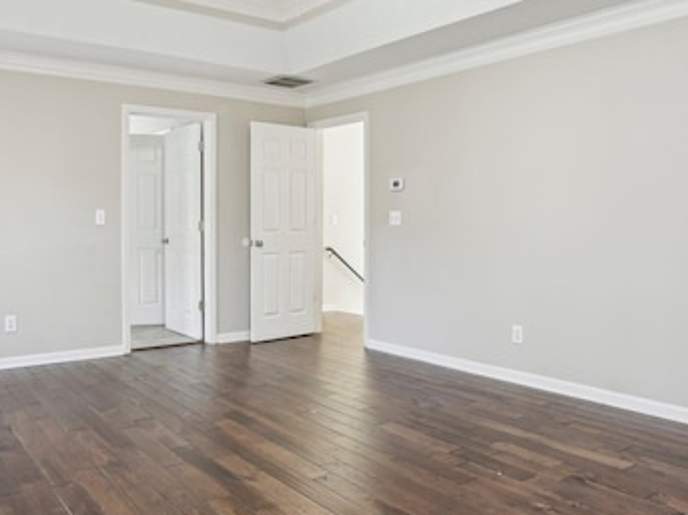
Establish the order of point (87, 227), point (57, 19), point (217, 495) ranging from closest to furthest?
1. point (217, 495)
2. point (57, 19)
3. point (87, 227)

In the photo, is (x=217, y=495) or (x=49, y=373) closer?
(x=217, y=495)

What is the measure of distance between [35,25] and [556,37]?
143 inches

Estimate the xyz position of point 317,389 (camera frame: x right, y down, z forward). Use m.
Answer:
(-0.20, 0.92, 4.48)

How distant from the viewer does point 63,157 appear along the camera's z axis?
4.91 meters

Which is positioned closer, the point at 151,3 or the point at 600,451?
the point at 600,451

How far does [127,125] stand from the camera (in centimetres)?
528

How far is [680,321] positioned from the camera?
3937 millimetres

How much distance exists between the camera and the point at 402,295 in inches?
220

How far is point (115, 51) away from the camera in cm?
456

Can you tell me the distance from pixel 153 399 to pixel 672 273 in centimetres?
334

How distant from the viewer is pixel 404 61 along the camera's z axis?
16.6 ft

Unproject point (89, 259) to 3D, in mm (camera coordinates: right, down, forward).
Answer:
(-2175, 15, 5116)

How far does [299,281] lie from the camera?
20.8 feet

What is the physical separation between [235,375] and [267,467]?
1.75m

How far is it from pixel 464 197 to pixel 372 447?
92.1 inches

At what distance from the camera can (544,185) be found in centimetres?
452

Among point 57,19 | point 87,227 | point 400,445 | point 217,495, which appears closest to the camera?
point 217,495

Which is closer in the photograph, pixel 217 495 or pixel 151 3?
pixel 217 495

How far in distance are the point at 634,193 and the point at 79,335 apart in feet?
14.1

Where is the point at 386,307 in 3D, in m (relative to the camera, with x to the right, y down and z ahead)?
(0.36, 0.44, 5.73)

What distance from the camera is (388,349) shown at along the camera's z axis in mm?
5714

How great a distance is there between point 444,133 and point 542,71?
36.9 inches
